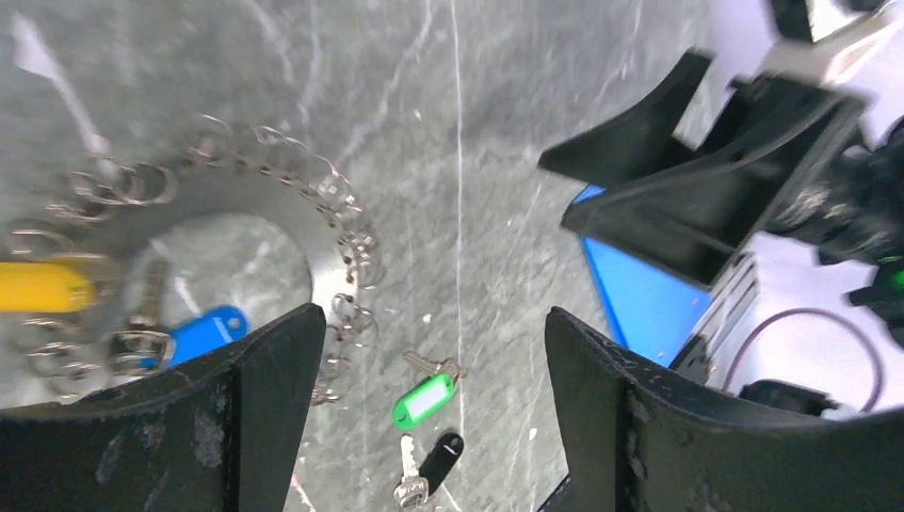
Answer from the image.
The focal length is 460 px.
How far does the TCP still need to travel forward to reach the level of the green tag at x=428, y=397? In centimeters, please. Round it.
About 4 centimeters.
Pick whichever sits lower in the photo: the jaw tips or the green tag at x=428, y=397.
The green tag at x=428, y=397.
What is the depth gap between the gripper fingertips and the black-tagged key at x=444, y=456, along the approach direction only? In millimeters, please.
About 16 millimeters.
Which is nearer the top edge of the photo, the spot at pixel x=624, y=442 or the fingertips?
The fingertips.
